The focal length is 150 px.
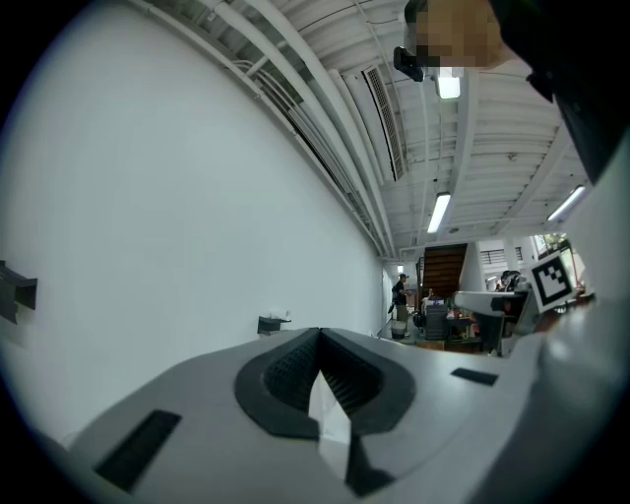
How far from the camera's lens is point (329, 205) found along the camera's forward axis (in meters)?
1.696

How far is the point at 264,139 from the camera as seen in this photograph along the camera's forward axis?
900mm

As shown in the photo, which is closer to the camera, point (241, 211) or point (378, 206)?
point (241, 211)

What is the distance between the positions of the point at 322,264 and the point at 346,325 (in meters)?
0.954

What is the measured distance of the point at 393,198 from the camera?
2309 mm

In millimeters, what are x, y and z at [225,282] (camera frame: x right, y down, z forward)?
(-427, 146, 628)

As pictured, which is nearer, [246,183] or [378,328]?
[246,183]

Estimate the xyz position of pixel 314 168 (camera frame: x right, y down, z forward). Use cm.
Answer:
(-2.5, -89.6, 149.2)

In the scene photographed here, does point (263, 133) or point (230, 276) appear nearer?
point (230, 276)

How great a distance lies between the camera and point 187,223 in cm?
50.3

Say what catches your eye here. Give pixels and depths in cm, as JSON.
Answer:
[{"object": "holder", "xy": [272, 322], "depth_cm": 73.4}]

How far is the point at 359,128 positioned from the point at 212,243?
4.764 ft

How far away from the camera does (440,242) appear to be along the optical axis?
10.046 feet

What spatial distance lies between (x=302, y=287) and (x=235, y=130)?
1178 mm

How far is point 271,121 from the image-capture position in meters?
0.959

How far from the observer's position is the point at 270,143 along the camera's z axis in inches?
37.40

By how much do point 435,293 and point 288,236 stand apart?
5.143m

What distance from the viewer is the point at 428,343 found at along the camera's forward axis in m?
2.683
